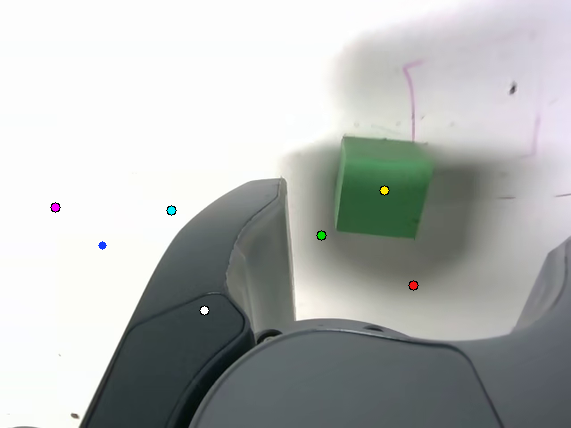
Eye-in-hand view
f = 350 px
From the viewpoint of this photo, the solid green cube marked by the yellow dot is 0.170 m away.
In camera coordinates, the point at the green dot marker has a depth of 0.226 m.
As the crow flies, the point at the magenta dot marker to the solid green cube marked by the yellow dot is 0.220 m.
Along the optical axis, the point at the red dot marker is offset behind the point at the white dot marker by 0.163 m.
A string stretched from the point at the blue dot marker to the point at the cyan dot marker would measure 0.065 m.
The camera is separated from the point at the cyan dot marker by 0.231 m.
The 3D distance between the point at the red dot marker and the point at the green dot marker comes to 0.072 m.
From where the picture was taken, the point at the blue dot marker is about 0.251 m away.
